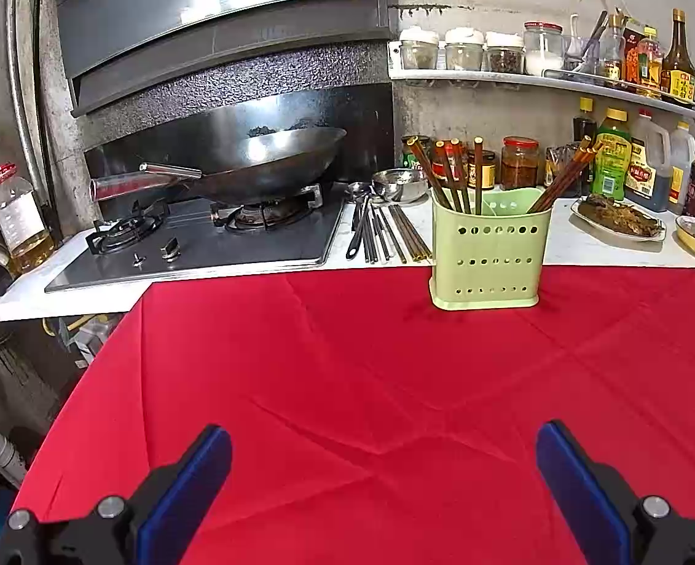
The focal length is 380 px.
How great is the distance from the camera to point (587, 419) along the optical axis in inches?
11.44

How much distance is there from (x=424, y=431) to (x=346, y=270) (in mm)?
305

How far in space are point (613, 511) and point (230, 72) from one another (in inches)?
40.53

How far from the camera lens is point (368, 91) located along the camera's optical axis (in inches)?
32.39

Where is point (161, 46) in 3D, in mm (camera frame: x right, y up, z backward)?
(-489, 617, -752)

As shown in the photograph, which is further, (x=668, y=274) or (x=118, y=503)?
(x=668, y=274)

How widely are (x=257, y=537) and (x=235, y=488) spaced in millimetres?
53

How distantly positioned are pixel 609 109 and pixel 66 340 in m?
1.568

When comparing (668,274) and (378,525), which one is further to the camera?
(668,274)

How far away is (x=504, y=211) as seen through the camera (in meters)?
0.462

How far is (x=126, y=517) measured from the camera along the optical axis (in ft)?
0.202

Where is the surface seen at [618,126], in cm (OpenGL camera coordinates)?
(65.2, 41.4, -70.6)

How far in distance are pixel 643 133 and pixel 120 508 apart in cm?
110.5

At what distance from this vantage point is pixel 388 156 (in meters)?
0.901

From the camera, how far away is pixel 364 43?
763 millimetres

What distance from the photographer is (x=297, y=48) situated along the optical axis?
2.564 ft

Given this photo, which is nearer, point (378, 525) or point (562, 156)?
point (378, 525)

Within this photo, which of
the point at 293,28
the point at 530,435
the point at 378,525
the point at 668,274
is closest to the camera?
the point at 378,525

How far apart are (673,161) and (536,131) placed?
39.0 centimetres

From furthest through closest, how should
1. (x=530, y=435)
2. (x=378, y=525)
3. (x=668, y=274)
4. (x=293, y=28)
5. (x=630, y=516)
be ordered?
(x=293, y=28) → (x=668, y=274) → (x=530, y=435) → (x=378, y=525) → (x=630, y=516)

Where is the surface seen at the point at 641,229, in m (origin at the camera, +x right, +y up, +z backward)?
(0.570, 0.124, -0.576)

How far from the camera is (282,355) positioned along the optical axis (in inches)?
16.69

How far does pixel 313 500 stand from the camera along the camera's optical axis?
0.267m
